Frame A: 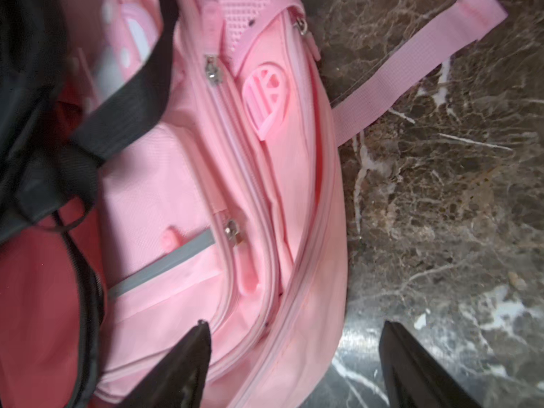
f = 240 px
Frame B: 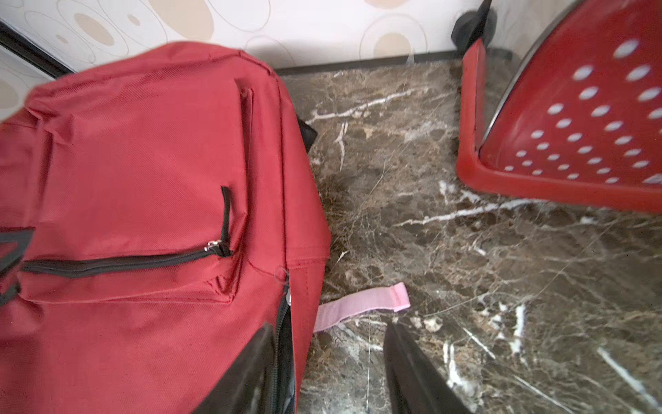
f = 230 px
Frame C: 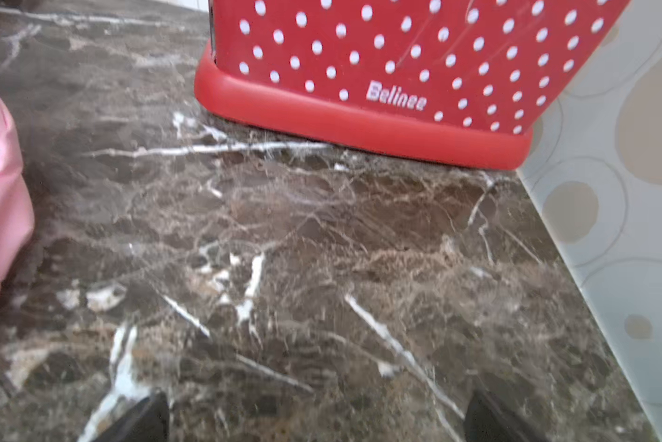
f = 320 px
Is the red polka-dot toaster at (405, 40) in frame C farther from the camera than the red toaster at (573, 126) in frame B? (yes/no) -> Yes
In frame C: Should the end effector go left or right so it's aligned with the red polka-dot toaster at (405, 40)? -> Right
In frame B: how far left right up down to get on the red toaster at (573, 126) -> Right by 6.2 inches and up by 2.5 inches
